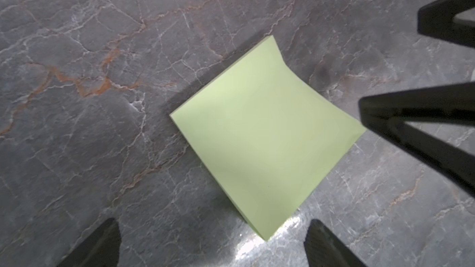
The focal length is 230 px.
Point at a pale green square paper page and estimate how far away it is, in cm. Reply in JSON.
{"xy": [266, 132], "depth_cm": 12.8}
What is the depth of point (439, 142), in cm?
8.7
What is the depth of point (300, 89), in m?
0.140
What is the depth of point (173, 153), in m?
0.124
